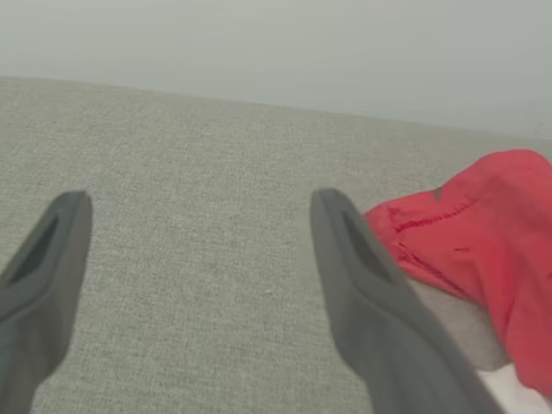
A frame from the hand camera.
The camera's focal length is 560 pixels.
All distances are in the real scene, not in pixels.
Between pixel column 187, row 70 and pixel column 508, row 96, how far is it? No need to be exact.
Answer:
36cm
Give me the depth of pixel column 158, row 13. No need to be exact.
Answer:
60cm
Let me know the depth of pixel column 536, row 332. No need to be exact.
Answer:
25cm
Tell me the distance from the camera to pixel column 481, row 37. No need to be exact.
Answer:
60cm
